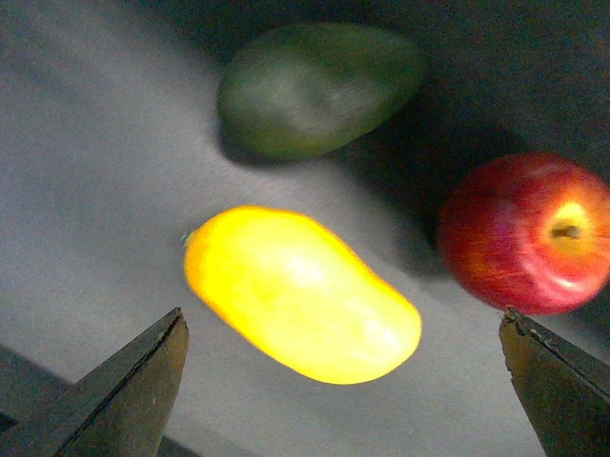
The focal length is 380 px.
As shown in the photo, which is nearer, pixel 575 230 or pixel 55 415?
pixel 55 415

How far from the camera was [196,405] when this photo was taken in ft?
0.692

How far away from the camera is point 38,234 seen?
0.626 feet

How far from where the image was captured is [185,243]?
0.201 metres

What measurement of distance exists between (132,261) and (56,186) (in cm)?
5.3

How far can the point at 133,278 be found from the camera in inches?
7.87

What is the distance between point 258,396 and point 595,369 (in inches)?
7.01

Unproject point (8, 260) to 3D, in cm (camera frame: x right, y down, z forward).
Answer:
(-15.0, 1.4, 18.9)

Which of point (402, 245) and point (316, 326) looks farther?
point (402, 245)

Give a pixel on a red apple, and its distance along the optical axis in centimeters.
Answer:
(529, 233), 15.7 centimeters

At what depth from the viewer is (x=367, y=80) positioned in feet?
0.498

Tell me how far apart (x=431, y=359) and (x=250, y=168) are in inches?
6.19

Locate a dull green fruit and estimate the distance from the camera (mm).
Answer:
(319, 86), 149 mm

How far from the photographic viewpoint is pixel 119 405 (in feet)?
0.228

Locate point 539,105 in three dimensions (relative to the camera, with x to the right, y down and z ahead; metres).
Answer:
(0.143, -0.078, 0.229)

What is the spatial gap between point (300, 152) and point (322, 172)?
45 mm

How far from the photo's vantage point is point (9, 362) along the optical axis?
19.3 centimetres

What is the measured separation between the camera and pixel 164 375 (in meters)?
0.085

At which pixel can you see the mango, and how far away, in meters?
(300, 290), 0.160 meters

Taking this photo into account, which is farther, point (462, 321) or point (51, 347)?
point (462, 321)
